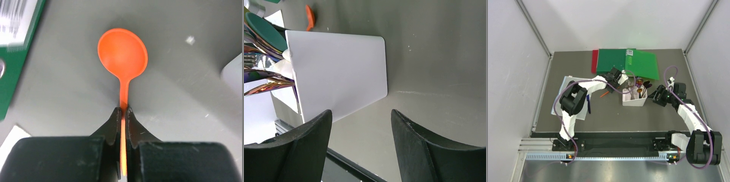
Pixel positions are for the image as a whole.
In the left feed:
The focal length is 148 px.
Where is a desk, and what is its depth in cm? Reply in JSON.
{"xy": [181, 95], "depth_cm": 13.0}
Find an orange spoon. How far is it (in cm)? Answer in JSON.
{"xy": [122, 56], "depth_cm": 11.7}
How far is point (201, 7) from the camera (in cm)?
10.0
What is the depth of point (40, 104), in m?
0.17
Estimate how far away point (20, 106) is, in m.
0.18
